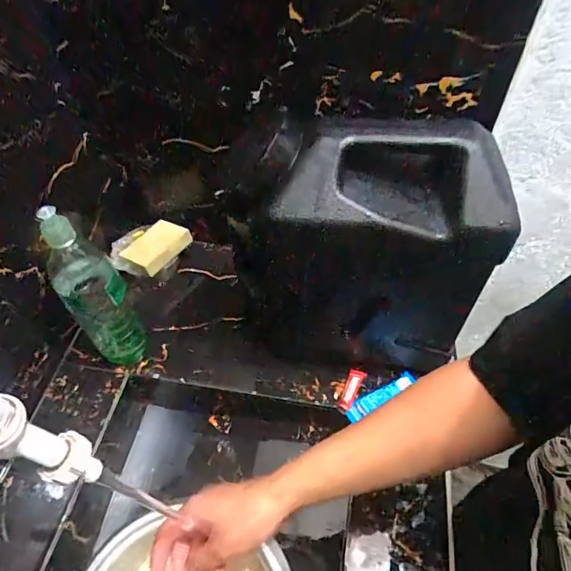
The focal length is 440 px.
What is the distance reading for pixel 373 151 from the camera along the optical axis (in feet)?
1.377

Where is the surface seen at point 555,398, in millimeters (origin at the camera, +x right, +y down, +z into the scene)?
(219, 92, 356)

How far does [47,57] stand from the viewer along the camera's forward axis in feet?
1.813

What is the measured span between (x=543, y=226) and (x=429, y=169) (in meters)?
0.337

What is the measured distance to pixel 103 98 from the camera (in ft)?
1.961

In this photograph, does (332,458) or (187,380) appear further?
(187,380)

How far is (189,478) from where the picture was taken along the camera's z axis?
658mm

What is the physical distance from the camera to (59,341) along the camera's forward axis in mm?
599

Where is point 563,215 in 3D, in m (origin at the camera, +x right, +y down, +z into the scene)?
(0.394, -0.099, 0.629)

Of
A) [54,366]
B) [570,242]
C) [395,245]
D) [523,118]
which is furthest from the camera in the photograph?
[570,242]

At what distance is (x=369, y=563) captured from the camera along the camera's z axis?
1.614 feet

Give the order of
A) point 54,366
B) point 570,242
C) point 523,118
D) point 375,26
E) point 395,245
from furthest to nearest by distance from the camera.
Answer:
point 570,242 > point 54,366 > point 523,118 > point 395,245 > point 375,26

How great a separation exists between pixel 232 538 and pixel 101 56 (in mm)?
562

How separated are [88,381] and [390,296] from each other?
44.7cm

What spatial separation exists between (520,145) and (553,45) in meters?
0.120

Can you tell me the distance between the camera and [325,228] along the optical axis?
444 mm

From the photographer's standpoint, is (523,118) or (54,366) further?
(54,366)

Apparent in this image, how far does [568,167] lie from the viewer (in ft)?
1.898

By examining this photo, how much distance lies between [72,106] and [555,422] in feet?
2.209

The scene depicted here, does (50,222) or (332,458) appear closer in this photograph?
(332,458)

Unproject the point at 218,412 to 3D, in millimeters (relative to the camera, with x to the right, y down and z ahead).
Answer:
(-111, 210, 712)

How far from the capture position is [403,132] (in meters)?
0.427

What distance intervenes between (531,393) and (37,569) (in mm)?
574
